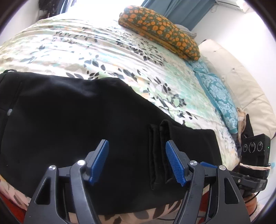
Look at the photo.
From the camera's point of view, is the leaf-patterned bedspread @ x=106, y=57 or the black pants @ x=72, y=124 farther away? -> It's the leaf-patterned bedspread.
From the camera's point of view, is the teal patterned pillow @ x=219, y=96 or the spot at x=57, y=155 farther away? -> It's the teal patterned pillow @ x=219, y=96.
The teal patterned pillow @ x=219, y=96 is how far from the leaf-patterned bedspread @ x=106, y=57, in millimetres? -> roughly 865 millimetres
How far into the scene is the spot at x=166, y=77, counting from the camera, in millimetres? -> The spot at x=166, y=77 sits about 478 millimetres away.
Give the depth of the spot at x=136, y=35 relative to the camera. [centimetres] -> Roughly 73.5 centimetres.
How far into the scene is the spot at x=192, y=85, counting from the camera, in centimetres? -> Estimated at 63.7 centimetres.
